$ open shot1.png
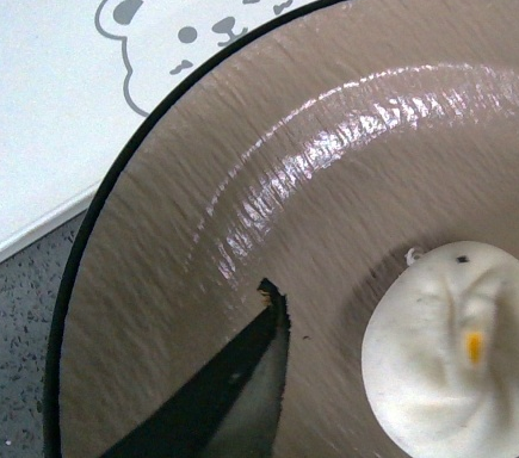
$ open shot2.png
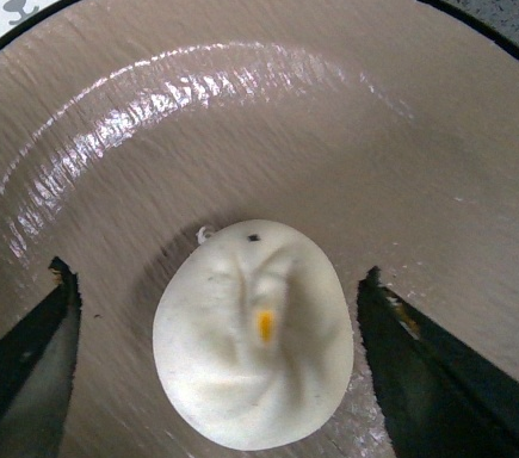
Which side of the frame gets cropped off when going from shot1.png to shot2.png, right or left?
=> Left.
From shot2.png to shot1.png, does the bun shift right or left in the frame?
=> Right.
